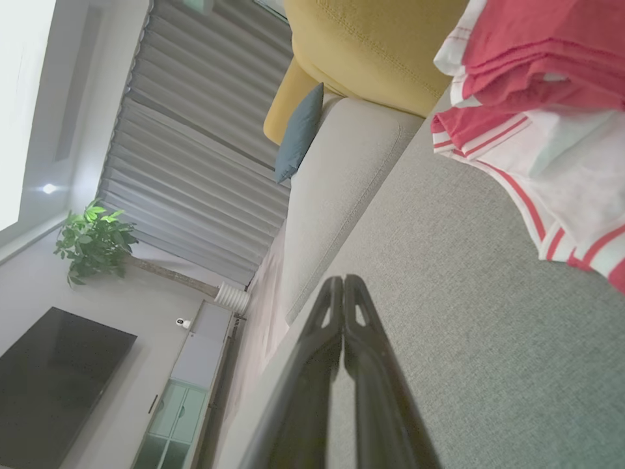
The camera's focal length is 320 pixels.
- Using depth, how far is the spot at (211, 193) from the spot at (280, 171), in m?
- approximately 2.39 meters
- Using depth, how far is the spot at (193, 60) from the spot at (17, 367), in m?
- approximately 3.08 meters
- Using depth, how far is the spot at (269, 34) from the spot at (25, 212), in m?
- approximately 2.98 meters
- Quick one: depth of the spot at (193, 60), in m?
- approximately 3.49 meters
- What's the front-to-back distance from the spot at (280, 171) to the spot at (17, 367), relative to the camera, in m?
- approximately 0.36 meters
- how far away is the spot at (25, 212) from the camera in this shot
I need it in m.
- approximately 3.30 meters
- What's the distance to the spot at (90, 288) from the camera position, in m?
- approximately 3.22 meters
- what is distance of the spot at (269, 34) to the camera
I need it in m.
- approximately 3.40 meters
